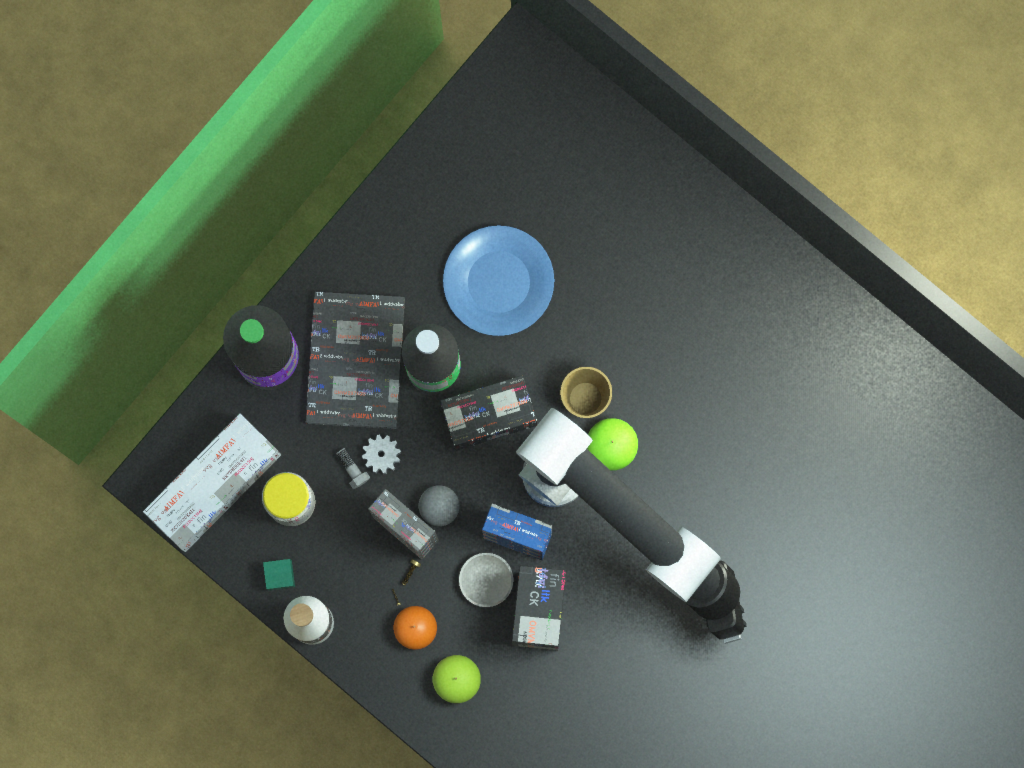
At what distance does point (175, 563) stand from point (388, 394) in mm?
990

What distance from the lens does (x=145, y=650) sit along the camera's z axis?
5869mm

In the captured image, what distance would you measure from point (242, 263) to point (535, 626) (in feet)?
4.076

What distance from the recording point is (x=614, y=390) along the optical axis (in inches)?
198.05

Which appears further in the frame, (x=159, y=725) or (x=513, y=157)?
(x=159, y=725)

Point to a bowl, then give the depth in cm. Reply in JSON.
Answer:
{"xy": [486, 579], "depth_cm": 499.8}

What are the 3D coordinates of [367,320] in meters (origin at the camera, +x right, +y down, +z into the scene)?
(-0.202, -0.089, 5.025)

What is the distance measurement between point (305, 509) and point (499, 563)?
286mm

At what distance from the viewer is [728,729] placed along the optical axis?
4.976 m

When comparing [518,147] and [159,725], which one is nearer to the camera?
[518,147]

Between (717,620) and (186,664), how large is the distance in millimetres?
1338

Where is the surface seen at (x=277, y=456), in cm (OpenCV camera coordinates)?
(-32.6, 10.1, 500.2)

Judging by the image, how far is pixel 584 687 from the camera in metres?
4.984

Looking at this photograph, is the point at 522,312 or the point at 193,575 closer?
the point at 522,312

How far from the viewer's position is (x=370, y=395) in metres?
5.013

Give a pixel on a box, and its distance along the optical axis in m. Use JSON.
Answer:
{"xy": [517, 531], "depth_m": 4.834}

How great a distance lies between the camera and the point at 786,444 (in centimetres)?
502.0

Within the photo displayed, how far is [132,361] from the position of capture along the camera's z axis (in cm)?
565.1

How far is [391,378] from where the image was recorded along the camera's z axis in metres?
5.016
